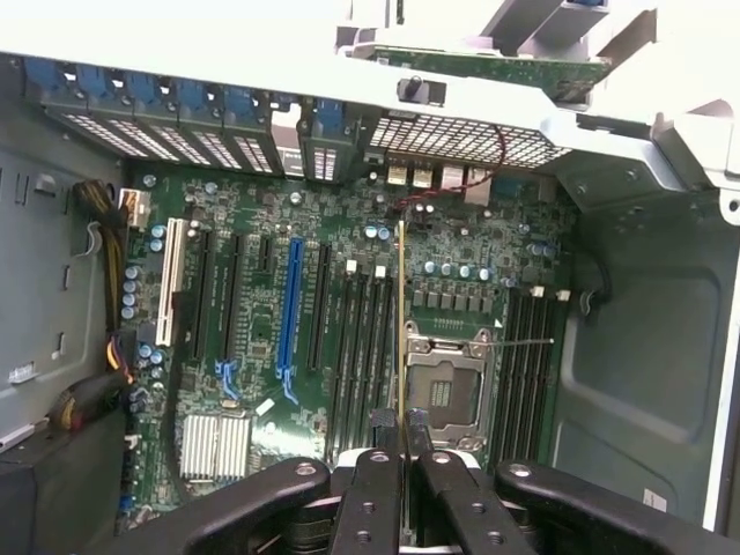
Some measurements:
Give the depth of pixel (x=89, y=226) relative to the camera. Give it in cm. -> 26.1cm or so.
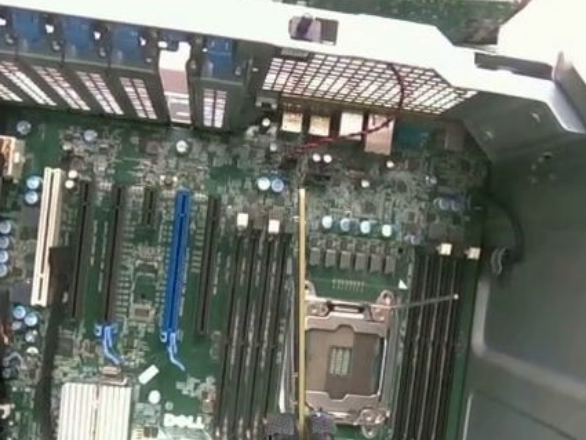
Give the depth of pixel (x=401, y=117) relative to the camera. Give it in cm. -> 35.2cm or so.
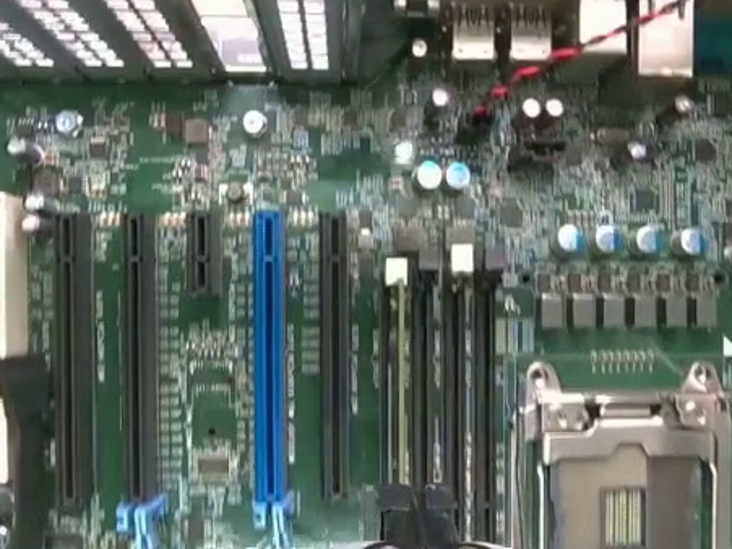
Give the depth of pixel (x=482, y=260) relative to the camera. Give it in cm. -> 19.7cm or so.
